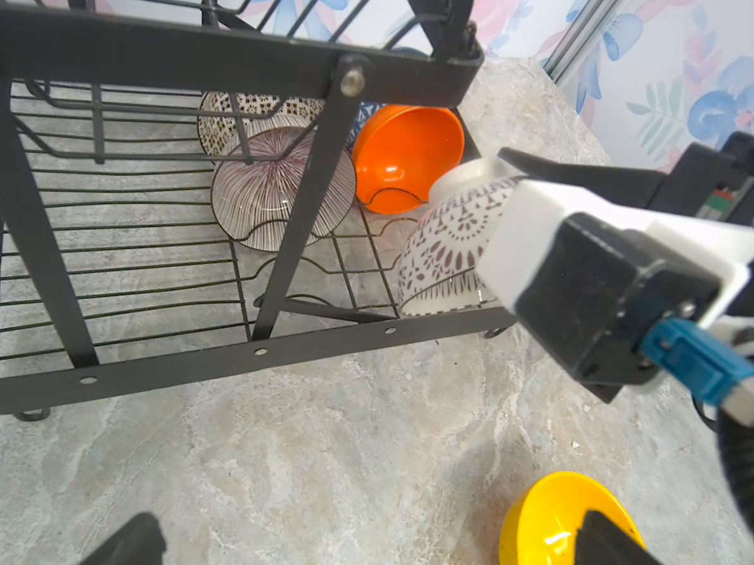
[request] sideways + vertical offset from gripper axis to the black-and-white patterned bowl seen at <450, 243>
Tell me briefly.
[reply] Slide 39 millimetres to the right and 17 millimetres up.
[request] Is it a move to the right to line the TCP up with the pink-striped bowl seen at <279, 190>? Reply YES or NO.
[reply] NO
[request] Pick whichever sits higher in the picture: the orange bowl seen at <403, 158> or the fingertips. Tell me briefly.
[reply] The orange bowl seen at <403, 158> is higher in the picture.
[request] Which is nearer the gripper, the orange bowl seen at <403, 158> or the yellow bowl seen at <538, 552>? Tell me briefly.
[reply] I'd say the yellow bowl.
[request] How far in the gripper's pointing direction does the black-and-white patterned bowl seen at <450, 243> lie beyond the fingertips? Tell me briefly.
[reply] Close to 123 millimetres.
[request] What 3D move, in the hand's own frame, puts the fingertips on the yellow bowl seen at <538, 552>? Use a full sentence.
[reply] It's 129 millimetres to the right, 219 millimetres down and 139 millimetres forward in the gripper's frame.
